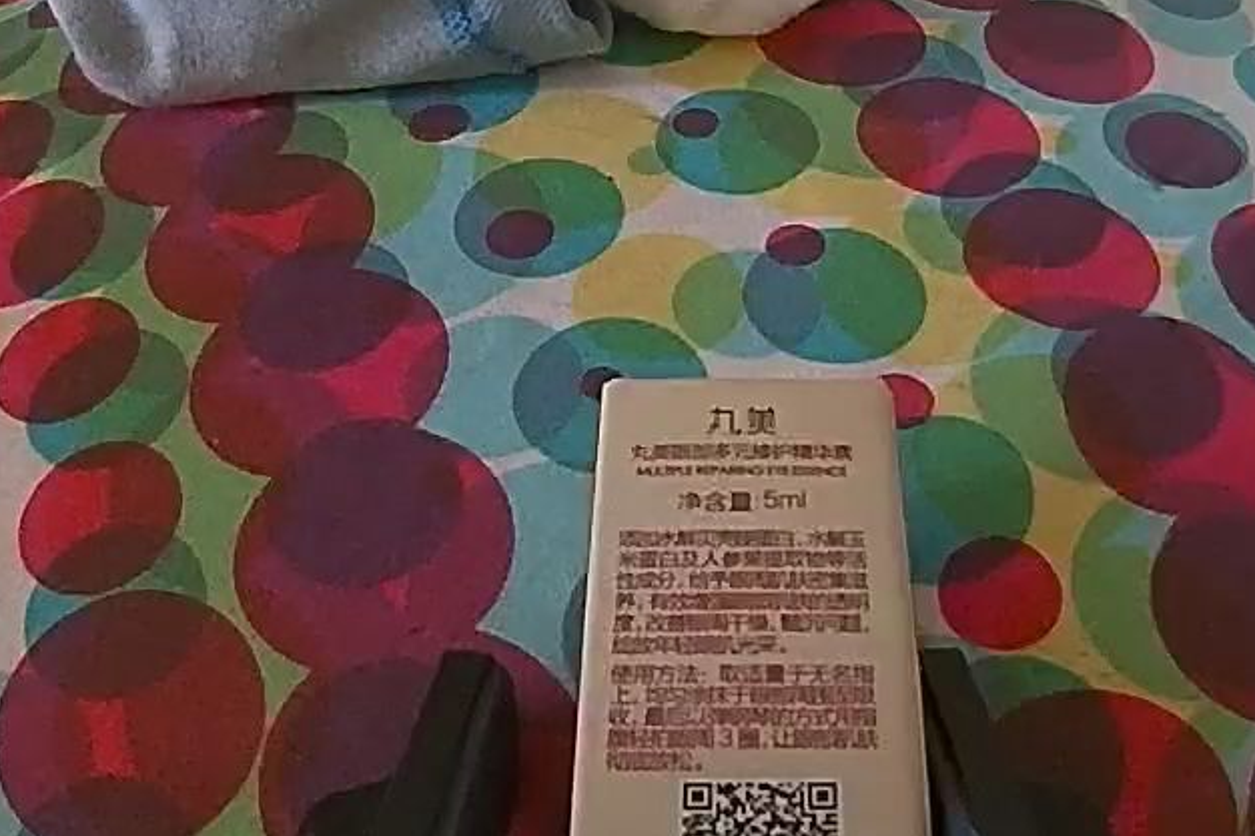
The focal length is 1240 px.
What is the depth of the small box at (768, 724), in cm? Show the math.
Actual size ≈ 2.8 cm
Opposite edges: (578, 724), (921, 724)
Apparent size = 921 - 578 = 343 px
Distance = focal length · actual size / apparent size = 1240 · 2.8 / 343 = 10.1 cm
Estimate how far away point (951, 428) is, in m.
0.15
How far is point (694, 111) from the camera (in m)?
0.19
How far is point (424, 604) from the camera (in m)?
0.14
